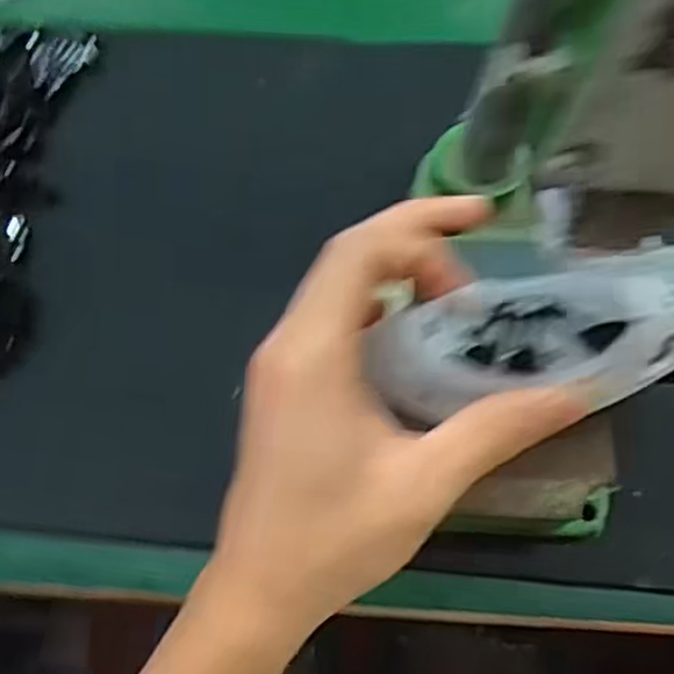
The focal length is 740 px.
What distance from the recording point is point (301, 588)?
0.22 meters

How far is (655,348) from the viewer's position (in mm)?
252

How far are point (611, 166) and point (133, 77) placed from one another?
1.183 ft

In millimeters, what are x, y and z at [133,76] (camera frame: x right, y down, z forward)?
(-128, -162, 453)

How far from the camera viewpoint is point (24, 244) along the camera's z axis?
0.39 m

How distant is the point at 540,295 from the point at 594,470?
12.7cm

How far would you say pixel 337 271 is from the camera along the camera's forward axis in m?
0.23

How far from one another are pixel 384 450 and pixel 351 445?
1.0 centimetres

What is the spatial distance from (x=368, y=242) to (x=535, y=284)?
0.06 meters

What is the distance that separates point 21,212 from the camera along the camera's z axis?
391 millimetres

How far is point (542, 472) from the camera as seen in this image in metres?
0.34

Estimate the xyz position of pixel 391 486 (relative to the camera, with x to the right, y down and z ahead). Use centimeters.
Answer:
(1.5, 4.5, 22.5)

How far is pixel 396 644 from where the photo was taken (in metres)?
0.56

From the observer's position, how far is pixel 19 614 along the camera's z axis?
95.7 cm

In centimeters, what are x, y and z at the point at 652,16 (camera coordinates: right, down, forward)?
(5.2, -5.4, 13.4)

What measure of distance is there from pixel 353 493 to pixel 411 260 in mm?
73

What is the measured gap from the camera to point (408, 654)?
0.55 meters
